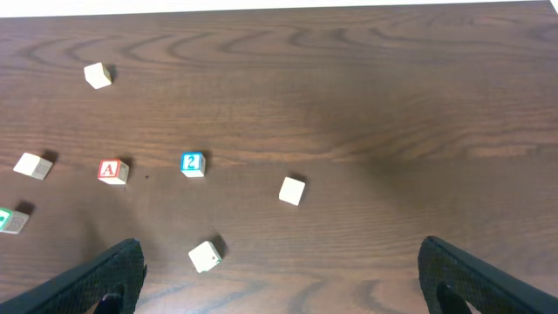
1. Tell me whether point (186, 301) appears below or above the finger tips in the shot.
below
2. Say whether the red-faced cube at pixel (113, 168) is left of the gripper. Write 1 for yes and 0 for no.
1
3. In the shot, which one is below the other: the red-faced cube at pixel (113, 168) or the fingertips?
the fingertips
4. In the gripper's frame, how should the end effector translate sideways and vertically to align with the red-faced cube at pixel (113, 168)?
left by 252 mm, then down by 126 mm
